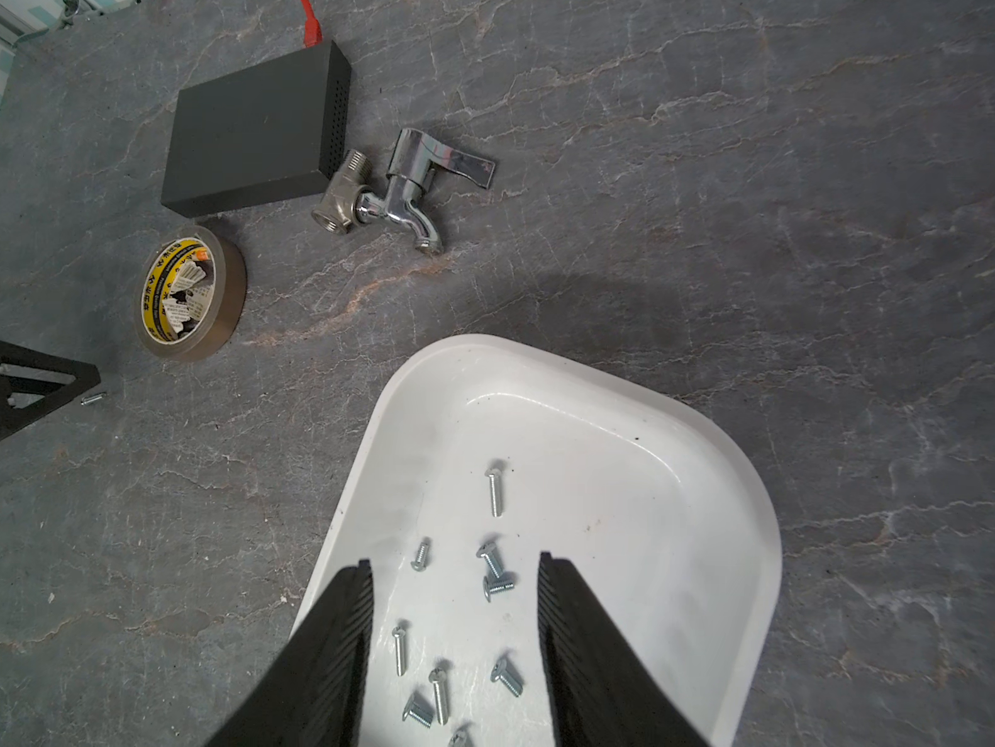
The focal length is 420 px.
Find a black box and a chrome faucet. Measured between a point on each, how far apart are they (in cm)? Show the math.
Black box: at (260, 121), depth: about 32.8 cm
Chrome faucet: at (352, 205), depth: about 28.1 cm
Difference across the image: about 11.3 cm
Depth difference = 32.8 - 28.1 = 4.7 cm
Straight-line distance = sqrt(difference across the image^2 + depth difference^2) = sqrt(11.3^2 + 4.7^2) = 12.2 cm
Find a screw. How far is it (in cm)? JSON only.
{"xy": [503, 674], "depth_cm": 21.5}
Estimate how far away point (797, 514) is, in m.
0.190
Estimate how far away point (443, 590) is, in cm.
23.5
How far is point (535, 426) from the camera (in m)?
0.233
